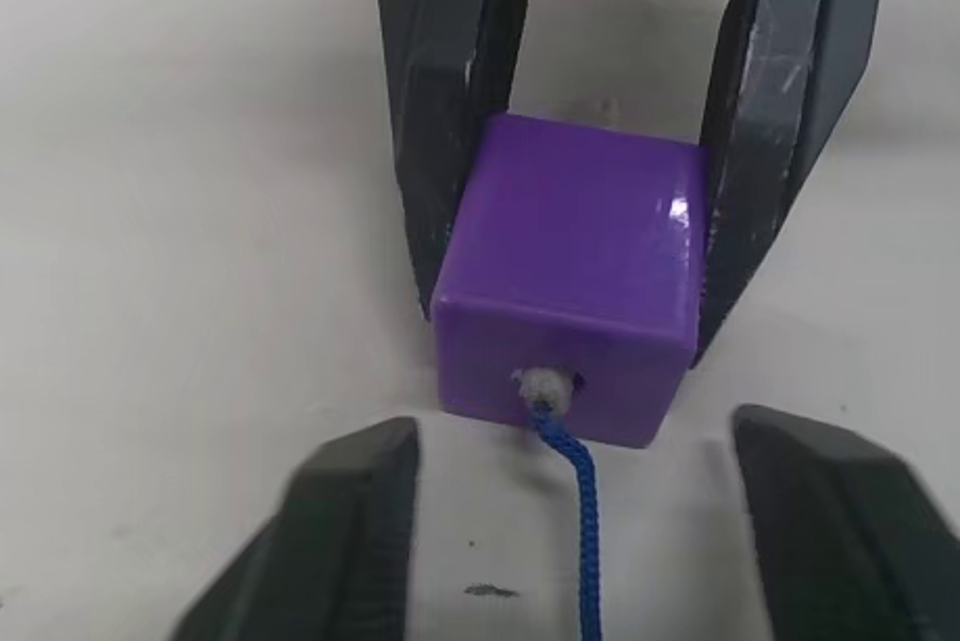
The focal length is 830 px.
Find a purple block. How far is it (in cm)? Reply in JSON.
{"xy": [572, 270], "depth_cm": 8.9}
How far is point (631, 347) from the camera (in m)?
0.09
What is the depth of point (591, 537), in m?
0.10
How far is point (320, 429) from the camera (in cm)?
10.7
